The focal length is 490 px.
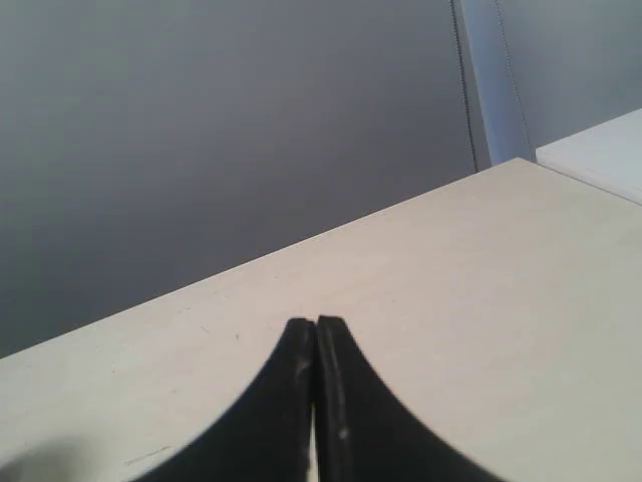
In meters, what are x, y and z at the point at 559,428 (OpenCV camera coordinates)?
(0.153, 0.134, 0.319)

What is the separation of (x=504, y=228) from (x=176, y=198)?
611mm

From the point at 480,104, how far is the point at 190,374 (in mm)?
749

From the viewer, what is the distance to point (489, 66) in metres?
0.948

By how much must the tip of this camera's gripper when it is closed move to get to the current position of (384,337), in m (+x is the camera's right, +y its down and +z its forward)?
(0.060, 0.078, 0.333)

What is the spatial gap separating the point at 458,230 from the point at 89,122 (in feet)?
2.134

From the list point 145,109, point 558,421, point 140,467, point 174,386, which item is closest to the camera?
point 558,421

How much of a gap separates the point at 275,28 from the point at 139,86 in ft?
0.835

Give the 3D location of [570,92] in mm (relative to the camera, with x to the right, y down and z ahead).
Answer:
(481, -241, 960)

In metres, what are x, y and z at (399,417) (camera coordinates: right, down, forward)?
(0.012, 0.030, 0.076)

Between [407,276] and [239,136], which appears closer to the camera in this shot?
[407,276]

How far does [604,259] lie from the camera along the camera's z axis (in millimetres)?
449

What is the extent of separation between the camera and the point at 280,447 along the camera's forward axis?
0.066 meters

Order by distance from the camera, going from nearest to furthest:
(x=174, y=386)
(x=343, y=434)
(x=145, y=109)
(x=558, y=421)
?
1. (x=343, y=434)
2. (x=558, y=421)
3. (x=174, y=386)
4. (x=145, y=109)

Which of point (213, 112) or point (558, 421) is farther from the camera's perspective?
point (213, 112)

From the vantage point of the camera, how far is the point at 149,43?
838 millimetres

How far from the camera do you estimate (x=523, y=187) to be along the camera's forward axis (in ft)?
2.035

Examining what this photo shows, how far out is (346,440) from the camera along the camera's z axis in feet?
0.225

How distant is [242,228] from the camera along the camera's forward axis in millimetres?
981

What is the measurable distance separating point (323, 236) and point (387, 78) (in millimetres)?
392

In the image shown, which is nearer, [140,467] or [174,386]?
[140,467]

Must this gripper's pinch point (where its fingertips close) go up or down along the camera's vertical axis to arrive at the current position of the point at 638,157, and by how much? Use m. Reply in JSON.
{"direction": "up", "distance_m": 0.102}

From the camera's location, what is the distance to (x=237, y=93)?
0.889m

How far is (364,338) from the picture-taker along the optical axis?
0.463 m

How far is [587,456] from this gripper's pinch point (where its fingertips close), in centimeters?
26.2

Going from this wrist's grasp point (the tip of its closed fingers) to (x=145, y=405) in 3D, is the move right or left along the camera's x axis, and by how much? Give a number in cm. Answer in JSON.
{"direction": "left", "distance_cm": 17.0}

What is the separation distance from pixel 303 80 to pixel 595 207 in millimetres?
547
